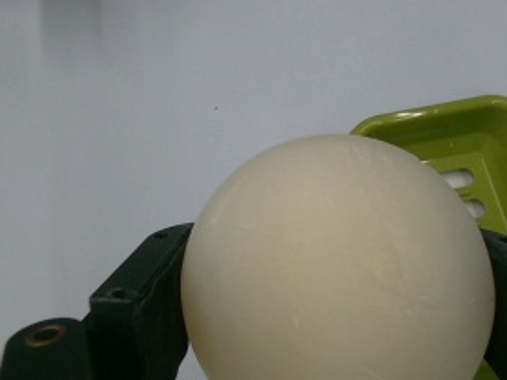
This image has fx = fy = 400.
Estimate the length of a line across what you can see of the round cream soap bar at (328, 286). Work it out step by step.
True span ≈ 6.1 cm
Edges: (183, 286), (493, 286)
Apparent span = 493 − 183 = 310 px
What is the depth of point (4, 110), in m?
0.249
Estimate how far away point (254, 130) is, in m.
0.234
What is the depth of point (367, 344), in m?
0.070
